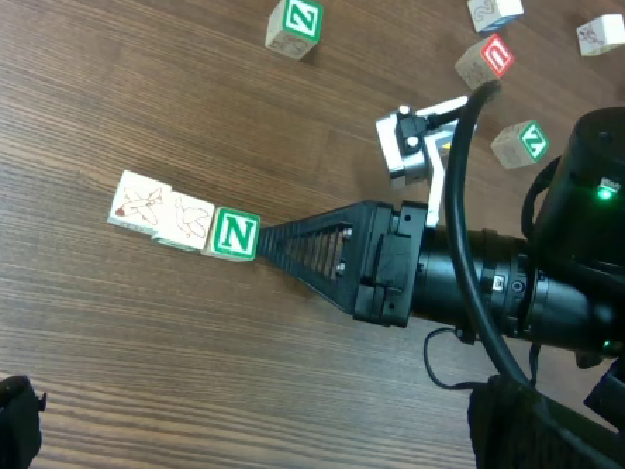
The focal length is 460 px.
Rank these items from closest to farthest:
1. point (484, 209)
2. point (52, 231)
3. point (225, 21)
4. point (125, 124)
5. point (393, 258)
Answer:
point (393, 258) < point (52, 231) < point (125, 124) < point (225, 21) < point (484, 209)

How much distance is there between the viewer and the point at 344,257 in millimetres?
262

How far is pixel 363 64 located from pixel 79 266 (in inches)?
10.71

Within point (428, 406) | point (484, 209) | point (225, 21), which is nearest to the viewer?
point (225, 21)

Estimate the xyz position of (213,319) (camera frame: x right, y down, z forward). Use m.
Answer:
(-0.068, 0.058, 0.308)

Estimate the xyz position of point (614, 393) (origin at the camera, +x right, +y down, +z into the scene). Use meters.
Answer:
(0.132, 0.070, 0.215)

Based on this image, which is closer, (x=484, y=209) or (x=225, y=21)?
(x=225, y=21)

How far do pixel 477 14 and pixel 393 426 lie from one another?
37.3 centimetres

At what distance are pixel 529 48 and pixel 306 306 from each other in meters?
0.355

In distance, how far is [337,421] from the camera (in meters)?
0.346

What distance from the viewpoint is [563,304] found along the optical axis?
240mm

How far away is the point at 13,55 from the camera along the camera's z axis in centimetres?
26.2

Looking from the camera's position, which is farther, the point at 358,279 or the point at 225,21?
the point at 225,21

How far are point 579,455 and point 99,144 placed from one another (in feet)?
0.949

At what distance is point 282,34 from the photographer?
32.4cm

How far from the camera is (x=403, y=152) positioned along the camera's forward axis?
0.888 feet

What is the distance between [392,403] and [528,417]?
30.5 centimetres

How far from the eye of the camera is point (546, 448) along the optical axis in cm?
7.9

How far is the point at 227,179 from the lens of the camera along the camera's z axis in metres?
0.321

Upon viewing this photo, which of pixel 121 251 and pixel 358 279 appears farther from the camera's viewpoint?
pixel 121 251

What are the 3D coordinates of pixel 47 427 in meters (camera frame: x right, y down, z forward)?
(-0.159, 0.116, 0.255)

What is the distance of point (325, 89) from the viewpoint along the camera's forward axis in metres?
0.366
